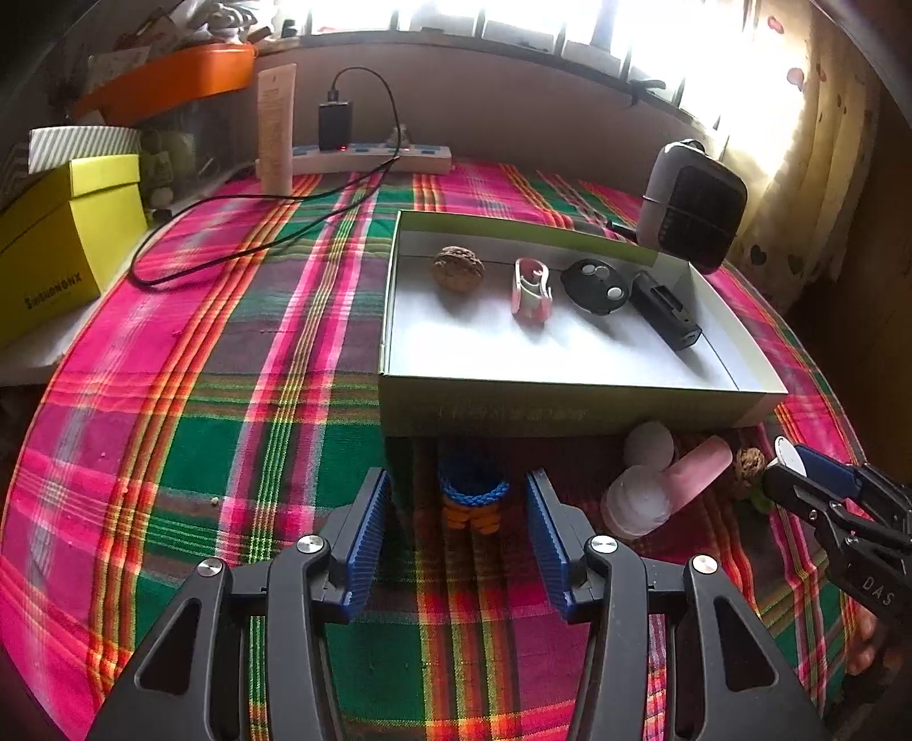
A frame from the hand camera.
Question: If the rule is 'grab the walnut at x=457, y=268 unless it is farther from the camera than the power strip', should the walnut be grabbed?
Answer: yes

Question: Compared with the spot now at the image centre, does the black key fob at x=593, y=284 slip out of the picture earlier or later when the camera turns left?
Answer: earlier

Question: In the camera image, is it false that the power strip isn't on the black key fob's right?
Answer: no

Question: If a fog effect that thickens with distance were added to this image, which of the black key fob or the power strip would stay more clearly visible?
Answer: the black key fob

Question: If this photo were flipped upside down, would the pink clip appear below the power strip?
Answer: no

